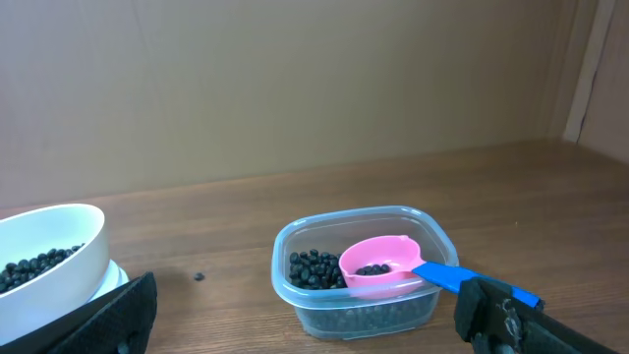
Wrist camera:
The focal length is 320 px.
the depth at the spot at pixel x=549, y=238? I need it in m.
The spot at pixel x=549, y=238 sits about 0.374 m away.
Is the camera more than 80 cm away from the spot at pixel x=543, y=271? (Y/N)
N
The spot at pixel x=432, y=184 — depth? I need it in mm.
The camera is 524 mm from the spot at pixel x=432, y=184.
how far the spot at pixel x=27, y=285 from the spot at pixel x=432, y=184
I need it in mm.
Just about 509 mm.
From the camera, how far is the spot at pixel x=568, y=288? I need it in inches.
Depth: 12.1 in.
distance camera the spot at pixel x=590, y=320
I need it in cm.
Somewhere near 27.5 cm.
